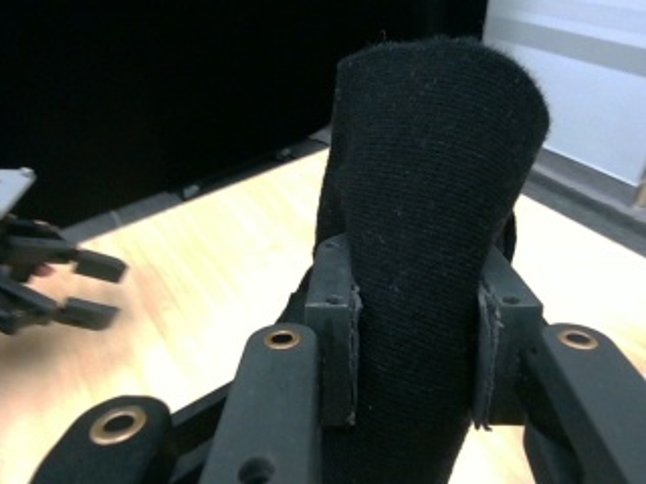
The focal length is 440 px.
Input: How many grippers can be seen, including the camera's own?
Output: Two grippers can be seen.
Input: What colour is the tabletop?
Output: The tabletop is a light wood colour.
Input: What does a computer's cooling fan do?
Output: It moves air through the computer to carry heat away from its parts.
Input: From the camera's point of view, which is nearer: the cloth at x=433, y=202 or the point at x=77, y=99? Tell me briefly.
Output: The closer one is the cloth at x=433, y=202.
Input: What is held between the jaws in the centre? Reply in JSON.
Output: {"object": "folded piece of fabric"}
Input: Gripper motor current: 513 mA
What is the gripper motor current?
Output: 513 mA
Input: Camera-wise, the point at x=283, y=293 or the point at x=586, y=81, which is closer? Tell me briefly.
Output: Closer: the point at x=283, y=293
